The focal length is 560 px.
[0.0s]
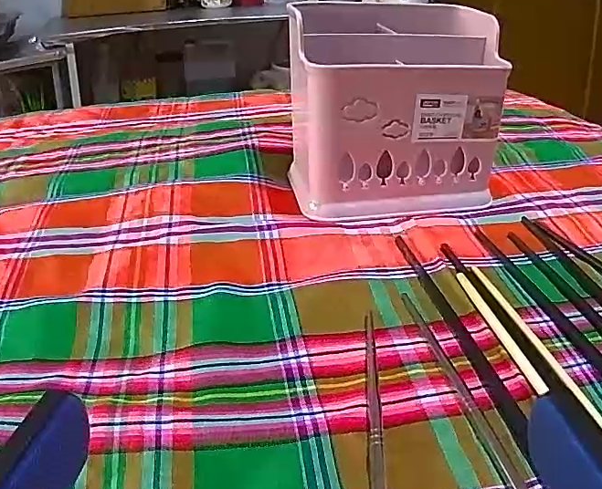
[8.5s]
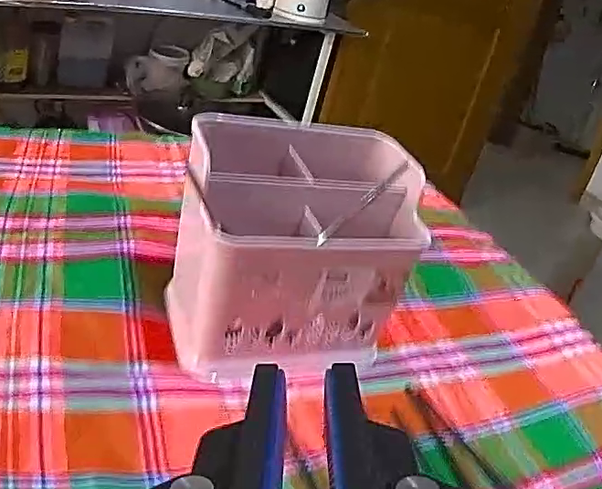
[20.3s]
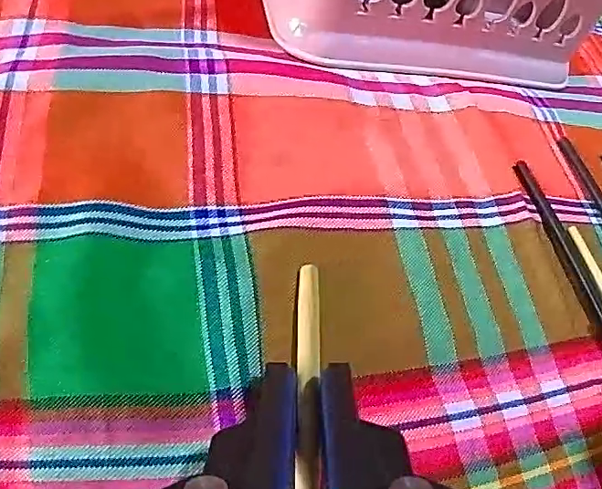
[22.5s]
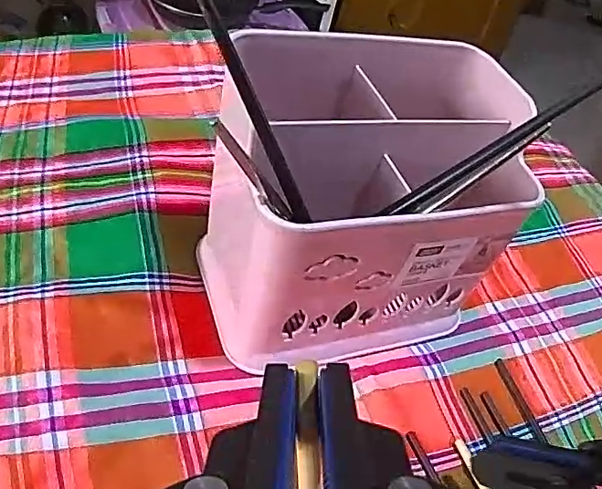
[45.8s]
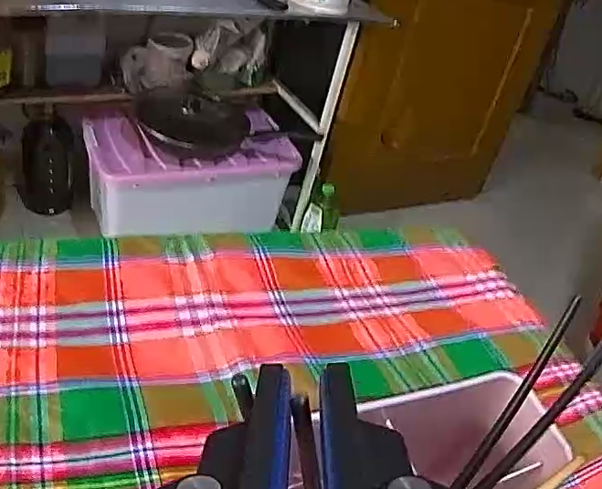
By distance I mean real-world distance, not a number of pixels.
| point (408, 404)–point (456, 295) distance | 31.6 centimeters |
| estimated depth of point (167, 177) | 129.1 centimeters |
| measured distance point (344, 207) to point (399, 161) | 24.1 centimeters |
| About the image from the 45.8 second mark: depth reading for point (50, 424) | 32.3 centimeters |
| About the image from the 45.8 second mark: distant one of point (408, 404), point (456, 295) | Point (456, 295) |
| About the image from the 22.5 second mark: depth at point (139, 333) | 28.1 centimeters |
